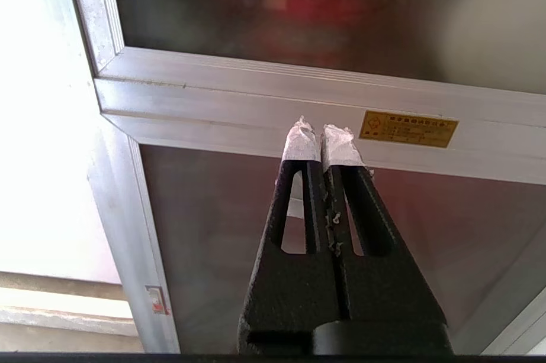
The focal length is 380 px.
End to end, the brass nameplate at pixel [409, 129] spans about 9 cm.
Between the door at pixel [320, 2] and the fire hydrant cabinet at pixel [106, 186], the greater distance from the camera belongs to the fire hydrant cabinet.
